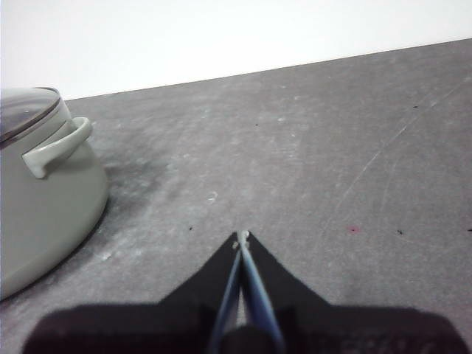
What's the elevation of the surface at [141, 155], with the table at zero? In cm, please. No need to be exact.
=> The surface at [141, 155] is 0 cm above the table.
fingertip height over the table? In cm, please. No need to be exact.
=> To bring its tips level with the table, the hand must descend 12 cm.
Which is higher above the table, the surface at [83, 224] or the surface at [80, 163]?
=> Of the surface at [83, 224] and the surface at [80, 163], the surface at [80, 163] is higher.
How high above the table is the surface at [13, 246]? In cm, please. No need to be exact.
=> Measured up from the table, the surface at [13, 246] is at 6 cm.
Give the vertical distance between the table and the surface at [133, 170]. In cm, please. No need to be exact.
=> Measured up from the table, the surface at [133, 170] is at 0 cm.
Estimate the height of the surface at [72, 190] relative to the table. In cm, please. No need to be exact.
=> The surface at [72, 190] is 7 cm above the table.
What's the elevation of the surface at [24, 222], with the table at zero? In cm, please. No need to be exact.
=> Measured up from the table, the surface at [24, 222] is at 7 cm.
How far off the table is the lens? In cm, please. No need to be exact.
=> The lens's height over the table is 21 cm.
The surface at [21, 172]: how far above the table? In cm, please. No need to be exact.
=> Relative to the table, the height of the surface at [21, 172] is 11 cm.
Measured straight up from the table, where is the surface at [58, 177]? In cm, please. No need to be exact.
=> Measured up from the table, the surface at [58, 177] is at 9 cm.
